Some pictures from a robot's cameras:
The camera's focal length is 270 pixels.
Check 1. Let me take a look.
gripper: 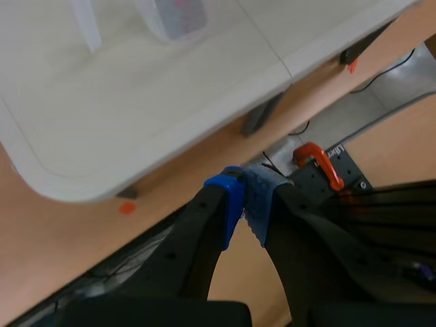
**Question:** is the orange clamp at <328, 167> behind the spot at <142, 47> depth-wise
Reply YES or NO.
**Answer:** YES

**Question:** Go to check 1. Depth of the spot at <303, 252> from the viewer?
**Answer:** About 8.5 centimeters

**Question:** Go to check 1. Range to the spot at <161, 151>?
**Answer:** About 25.6 centimeters

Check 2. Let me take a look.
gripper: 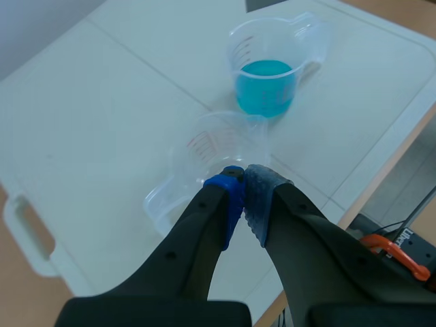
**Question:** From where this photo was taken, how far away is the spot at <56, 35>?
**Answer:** About 59.6 centimeters

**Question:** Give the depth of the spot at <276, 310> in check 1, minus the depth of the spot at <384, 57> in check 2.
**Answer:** 7.1 centimeters

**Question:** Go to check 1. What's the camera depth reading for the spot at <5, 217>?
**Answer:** About 44.7 centimeters

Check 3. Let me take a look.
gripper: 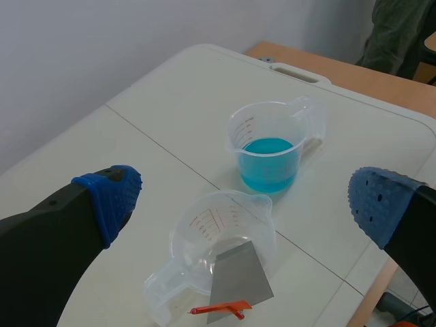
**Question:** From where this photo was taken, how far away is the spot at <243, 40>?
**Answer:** About 93.2 centimeters

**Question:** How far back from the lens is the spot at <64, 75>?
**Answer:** About 59.9 centimeters

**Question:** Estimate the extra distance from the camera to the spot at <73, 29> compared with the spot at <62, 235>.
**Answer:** About 49.6 centimeters

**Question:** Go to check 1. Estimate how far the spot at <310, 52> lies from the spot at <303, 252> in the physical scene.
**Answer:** About 25.2 centimeters

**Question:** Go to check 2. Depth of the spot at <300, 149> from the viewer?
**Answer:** About 32.8 centimeters

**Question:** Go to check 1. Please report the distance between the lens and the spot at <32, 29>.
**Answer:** About 26.5 centimeters

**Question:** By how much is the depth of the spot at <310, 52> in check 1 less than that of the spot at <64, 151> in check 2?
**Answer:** 10.8 centimeters

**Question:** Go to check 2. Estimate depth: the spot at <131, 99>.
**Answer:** About 40.3 centimeters

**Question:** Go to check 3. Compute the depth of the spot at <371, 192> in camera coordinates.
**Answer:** About 9.4 centimeters

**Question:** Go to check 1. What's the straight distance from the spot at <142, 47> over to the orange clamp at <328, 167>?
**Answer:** About 34.5 centimeters

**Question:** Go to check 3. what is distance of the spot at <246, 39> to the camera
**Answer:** About 93.9 centimeters

